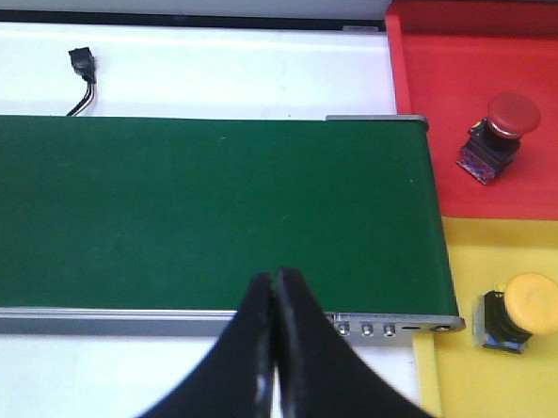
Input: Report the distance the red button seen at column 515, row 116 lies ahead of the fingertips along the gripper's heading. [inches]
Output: Estimated 9.7 in.
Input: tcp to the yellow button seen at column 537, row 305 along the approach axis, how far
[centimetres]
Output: 13.7 cm more.
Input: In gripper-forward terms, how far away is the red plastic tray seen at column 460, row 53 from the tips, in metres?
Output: 0.406 m from the fingertips.
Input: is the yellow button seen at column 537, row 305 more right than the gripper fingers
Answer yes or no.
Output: Yes.
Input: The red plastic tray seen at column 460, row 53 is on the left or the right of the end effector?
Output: Right, judging by the image.
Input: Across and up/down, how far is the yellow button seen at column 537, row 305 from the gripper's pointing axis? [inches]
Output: Shift 6.0 in to the right and 3.8 in down.
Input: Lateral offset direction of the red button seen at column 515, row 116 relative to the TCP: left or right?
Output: Pretty sure it's right.
